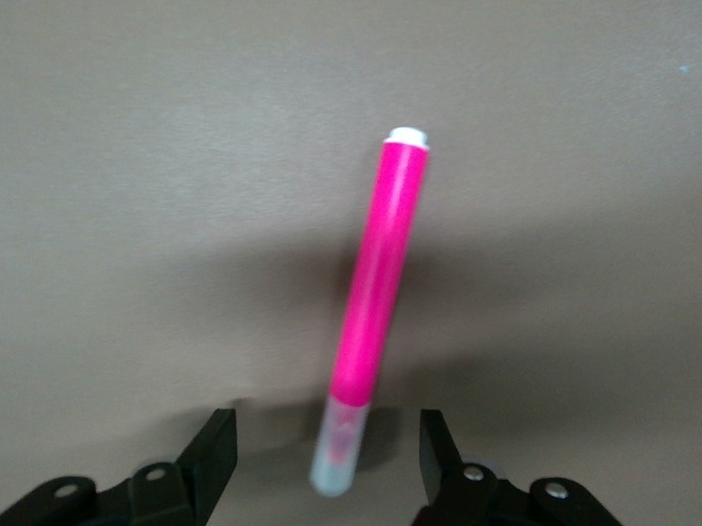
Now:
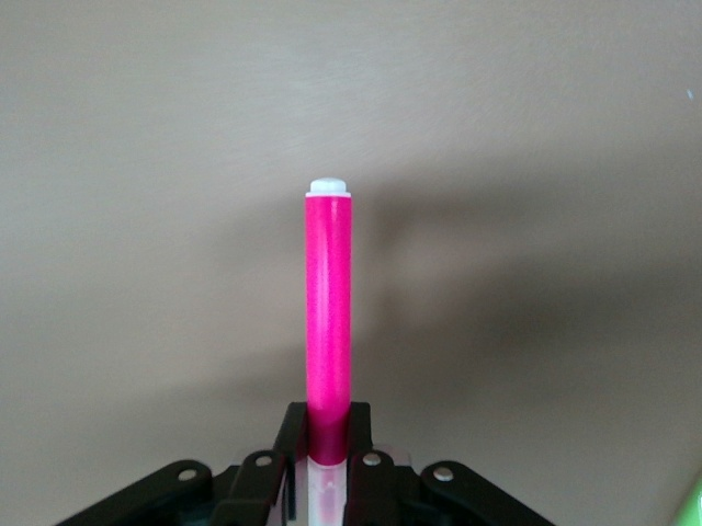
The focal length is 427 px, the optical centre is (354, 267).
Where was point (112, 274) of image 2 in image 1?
out of view
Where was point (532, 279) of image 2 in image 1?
[508, 305]
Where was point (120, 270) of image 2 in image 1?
out of view
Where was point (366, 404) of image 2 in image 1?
on the gripper
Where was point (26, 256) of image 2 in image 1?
out of view
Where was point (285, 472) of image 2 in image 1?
on the gripper
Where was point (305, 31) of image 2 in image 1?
out of view
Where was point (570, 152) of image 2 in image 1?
[550, 136]
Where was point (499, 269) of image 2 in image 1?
[465, 290]
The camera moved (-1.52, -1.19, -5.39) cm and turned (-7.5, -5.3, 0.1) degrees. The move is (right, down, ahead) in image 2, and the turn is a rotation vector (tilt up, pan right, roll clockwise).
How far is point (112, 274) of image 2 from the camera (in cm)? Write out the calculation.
Match in image 1: out of view, so can't triangulate
Depth ≈ 20.7 cm
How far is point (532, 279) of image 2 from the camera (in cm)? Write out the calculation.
Match in image 1: (508, 305)
Lens distortion: small
With the camera's turn undone = (508, 305) rotated by (7.5, 5.3, -0.1) degrees = (554, 249)
Disparity in y = 249 - 279 = -30 px
Pixels from centre = 249 - 267 = -18 px
Depth = (focal length * move down - pixels from centre * move ahead) / disparity = (427 * (-1.19) - (-18) * (-5.39)) / (-30) = (-508.13 - 97.02) / (-30) = -605.15 / (-30) = 20.2 cm
